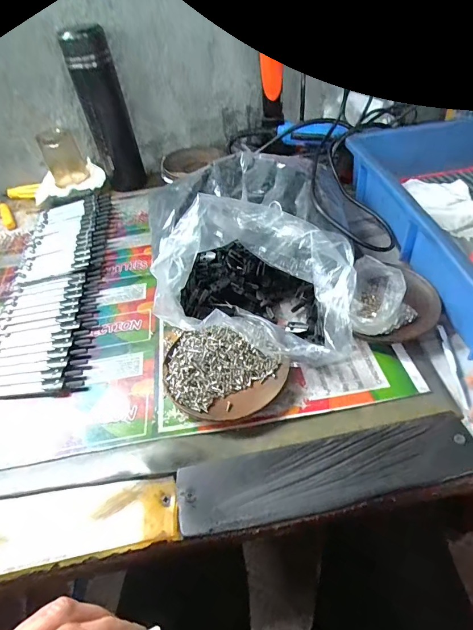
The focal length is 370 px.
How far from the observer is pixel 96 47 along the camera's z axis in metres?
0.513

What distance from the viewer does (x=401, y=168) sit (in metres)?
0.581

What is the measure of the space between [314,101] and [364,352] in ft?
1.670

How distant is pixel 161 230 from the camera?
0.454m

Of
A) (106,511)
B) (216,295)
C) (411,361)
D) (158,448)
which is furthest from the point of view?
(216,295)

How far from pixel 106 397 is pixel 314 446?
0.638 feet

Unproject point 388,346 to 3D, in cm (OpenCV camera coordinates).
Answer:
(14.6, 3.0, 36.1)

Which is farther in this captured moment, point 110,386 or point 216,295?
point 216,295

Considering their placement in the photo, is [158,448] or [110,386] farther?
[110,386]

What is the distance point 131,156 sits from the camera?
0.624 metres

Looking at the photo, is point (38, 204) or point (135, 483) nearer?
point (135, 483)

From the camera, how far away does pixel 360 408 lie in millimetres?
322

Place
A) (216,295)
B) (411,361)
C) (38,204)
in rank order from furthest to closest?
(38,204) > (216,295) > (411,361)

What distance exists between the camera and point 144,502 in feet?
0.925

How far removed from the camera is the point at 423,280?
1.298ft

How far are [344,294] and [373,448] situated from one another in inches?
5.44

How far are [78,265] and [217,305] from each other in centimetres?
20.1

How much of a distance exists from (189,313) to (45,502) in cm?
20.5

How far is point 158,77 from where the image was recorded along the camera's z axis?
58.4 centimetres

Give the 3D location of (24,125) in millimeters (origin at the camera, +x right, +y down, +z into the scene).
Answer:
(-342, -306, 603)

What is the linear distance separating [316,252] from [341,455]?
19.3cm

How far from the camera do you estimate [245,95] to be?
0.624 meters

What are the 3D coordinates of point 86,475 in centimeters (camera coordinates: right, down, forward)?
(-12.1, 13.0, 30.1)
